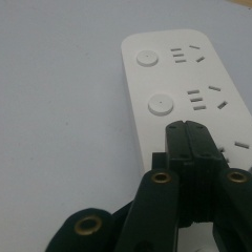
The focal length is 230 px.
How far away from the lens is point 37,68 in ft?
0.66

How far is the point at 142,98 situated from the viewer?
13.6 cm

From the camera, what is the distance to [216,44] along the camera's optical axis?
0.21 m

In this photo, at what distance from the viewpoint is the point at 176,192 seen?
0.06 metres

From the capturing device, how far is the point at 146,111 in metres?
0.13

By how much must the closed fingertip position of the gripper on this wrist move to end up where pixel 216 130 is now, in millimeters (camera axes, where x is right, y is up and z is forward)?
(24, 4, 8)

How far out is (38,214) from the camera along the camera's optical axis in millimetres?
133

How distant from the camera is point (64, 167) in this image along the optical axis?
14.8cm

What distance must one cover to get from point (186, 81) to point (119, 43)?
3.99 inches

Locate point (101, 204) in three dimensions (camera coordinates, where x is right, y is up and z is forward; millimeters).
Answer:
(-14, -45, 133)

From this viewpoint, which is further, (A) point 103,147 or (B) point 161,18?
(B) point 161,18

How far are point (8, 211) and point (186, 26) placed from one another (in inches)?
8.52

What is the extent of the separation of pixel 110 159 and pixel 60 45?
0.13 metres

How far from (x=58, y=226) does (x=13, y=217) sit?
0.03m

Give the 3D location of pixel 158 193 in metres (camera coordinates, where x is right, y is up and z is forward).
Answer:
(0.009, -0.018, 0.060)

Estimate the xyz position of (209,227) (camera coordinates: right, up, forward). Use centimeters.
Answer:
(2.9, -3.5, 7.5)

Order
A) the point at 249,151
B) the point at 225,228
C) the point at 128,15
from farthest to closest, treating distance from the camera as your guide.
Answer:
the point at 128,15
the point at 249,151
the point at 225,228

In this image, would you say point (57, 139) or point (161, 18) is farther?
point (161, 18)

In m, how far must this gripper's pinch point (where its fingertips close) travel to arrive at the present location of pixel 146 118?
0.03

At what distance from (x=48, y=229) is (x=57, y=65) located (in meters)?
0.13

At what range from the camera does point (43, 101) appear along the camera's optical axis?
7.12 inches

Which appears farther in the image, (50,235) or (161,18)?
(161,18)

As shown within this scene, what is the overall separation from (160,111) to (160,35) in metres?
0.07

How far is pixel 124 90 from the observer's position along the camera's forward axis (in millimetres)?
182

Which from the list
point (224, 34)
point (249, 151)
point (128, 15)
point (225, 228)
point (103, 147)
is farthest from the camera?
point (128, 15)

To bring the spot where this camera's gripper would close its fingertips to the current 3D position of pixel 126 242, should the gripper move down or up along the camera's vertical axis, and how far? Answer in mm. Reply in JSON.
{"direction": "down", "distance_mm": 17}

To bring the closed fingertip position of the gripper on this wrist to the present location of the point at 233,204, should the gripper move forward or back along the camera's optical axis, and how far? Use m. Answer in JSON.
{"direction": "back", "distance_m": 0.057}
